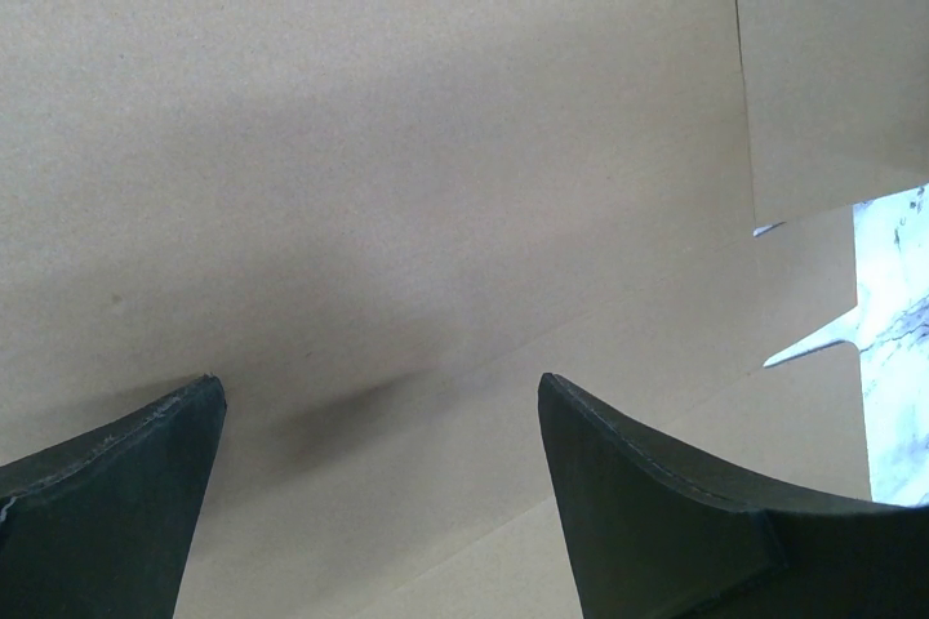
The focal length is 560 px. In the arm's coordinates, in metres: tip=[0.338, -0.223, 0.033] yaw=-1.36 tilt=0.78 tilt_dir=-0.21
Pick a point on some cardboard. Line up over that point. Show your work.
Cardboard: pixel (843, 58)
Going straight down, the gripper lands at: (357, 370)
Gap right in the image ≈ 0.198 m
Gap up in the image ≈ 0.107 m
Image right, in the arm's axes = (cos(yaw), sin(yaw)) = (cos(-1.36), sin(-1.36)) = (0.209, -0.978)
Image up, in the arm's axes = (-sin(yaw), cos(yaw)) = (0.978, 0.209)
Move = gap right · image right + gap up · image up = 0.198 · (0.209, -0.978) + 0.107 · (0.978, 0.209) = (0.146, -0.171) m
Target = tip + move = (0.338, -0.223) + (0.146, -0.171) = (0.484, -0.394) m
Length of the move = √(0.146² + (-0.171)²) = 0.225 m
Lined up already (within 0.02 m)? 0.225 ≥ 0.02, so no
